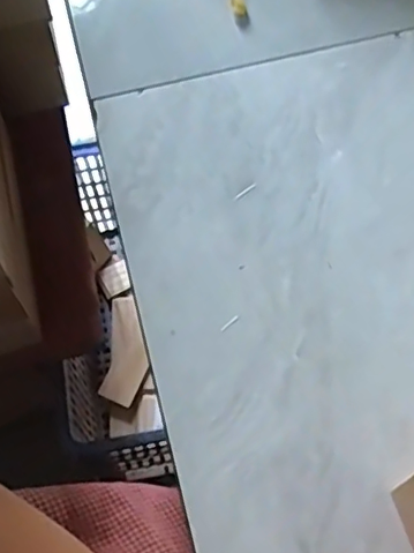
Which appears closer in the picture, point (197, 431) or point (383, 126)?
point (197, 431)

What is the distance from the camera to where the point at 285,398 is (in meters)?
0.398

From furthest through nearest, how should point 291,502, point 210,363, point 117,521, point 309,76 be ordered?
1. point 309,76
2. point 117,521
3. point 210,363
4. point 291,502

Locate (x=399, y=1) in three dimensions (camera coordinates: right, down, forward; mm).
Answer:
(166, -237, 572)

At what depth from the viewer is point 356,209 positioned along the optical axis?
457mm

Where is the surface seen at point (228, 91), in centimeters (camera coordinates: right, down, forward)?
(1.7, -14.2, 50.8)

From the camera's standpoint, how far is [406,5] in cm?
56.8

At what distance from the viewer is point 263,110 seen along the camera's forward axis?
499 mm

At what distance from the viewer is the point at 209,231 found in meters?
0.448

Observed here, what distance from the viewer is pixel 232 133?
48.7 centimetres

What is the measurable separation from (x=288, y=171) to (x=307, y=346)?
13.5 centimetres

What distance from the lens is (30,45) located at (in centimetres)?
72.7

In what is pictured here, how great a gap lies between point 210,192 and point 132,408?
66.7 centimetres

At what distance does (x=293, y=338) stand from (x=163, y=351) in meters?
0.083

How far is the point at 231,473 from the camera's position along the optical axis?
1.240ft

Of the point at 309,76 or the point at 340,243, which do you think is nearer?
the point at 340,243

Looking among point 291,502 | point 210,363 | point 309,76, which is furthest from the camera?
point 309,76

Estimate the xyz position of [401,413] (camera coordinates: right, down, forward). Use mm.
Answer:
(116, 82, 392)

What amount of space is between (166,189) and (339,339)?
15.9 cm

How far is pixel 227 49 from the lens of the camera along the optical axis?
0.527m

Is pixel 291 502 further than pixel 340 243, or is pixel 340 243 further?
pixel 340 243

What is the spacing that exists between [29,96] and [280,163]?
0.425 metres

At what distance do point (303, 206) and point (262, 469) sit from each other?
0.184 m
